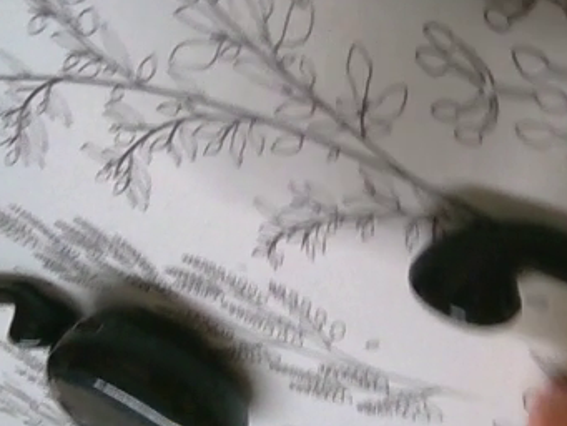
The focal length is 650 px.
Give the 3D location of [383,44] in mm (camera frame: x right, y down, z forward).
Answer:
(12, -20, 76)

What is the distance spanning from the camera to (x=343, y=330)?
4.65 inches

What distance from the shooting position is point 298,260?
11.1 centimetres

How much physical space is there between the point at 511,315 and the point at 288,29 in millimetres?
47

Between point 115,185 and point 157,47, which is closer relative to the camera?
point 157,47

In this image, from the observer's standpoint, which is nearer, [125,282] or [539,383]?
[539,383]

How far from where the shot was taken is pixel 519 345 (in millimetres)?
100

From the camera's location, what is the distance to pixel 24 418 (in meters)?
0.250

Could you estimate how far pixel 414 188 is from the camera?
0.291 feet

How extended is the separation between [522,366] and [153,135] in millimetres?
70

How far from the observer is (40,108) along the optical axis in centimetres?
11.4

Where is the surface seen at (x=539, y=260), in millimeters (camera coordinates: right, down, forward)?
(33, 6, 82)

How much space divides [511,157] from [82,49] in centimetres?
6.5

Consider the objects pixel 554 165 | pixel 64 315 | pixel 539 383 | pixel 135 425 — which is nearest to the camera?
pixel 554 165

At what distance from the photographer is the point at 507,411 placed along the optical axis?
0.370 ft

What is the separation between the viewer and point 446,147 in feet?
0.268

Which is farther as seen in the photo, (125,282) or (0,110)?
(125,282)

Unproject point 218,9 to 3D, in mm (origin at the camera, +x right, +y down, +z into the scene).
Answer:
(-8, -26, 84)

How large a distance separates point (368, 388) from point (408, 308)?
2.9 cm

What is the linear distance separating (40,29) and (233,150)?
3.5 centimetres

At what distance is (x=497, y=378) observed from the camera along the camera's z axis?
10.8 centimetres

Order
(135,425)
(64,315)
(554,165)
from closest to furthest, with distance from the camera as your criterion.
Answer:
(554,165) → (135,425) → (64,315)
